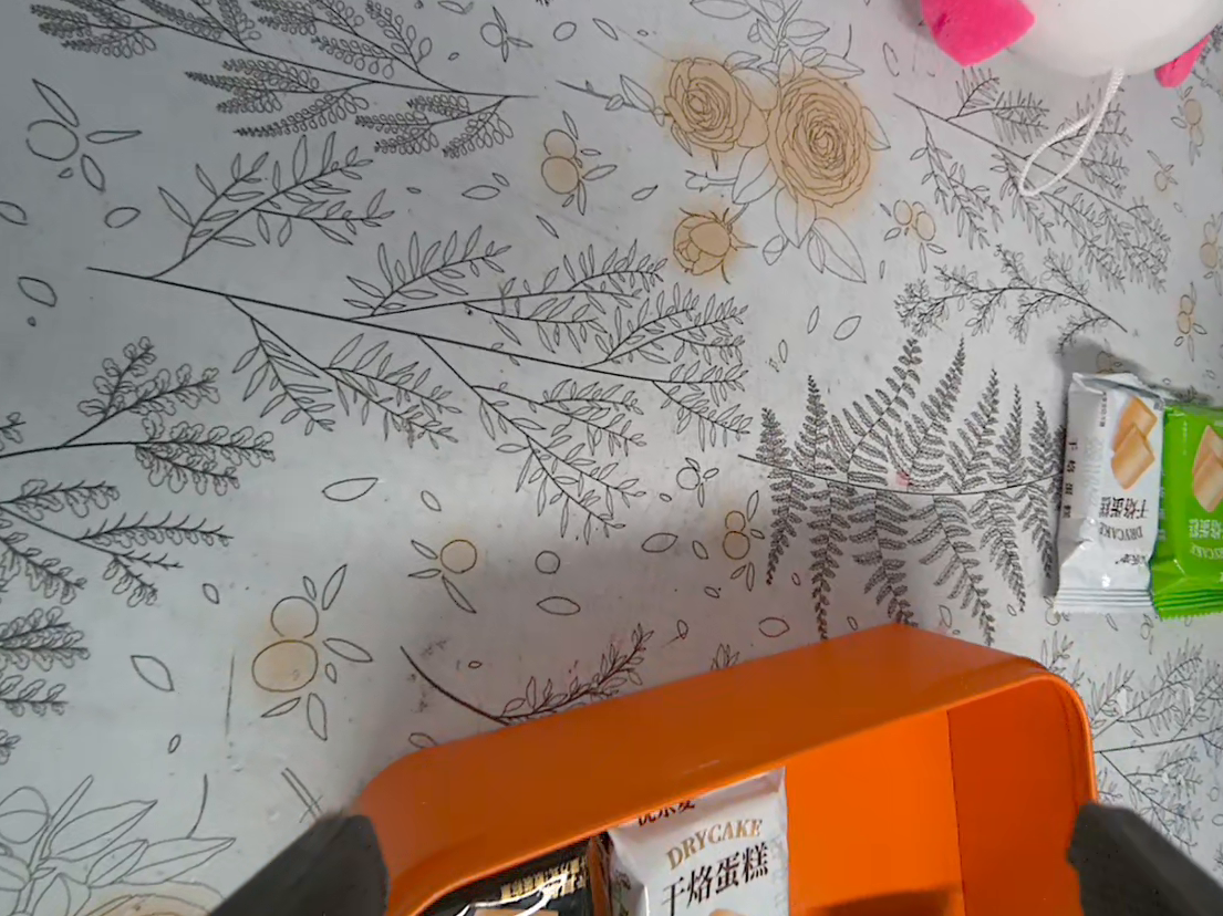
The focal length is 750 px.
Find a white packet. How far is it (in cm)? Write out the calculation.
Pixel: (1115, 413)
Endpoints: (1102, 610), (1119, 378)
Apparent span = √((1119 − 1102)² + (610 − 378)²) = 233 px
Actual span ≈ 8.3 cm
Depth = focal length × actual span ÷ apparent span = 750 × 8.3 ÷ 233 = 26.7 cm
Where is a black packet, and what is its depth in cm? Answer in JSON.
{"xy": [503, 911], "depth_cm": 15.6}
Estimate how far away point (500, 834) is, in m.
0.137
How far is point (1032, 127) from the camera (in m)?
0.289
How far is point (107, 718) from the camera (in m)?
0.153
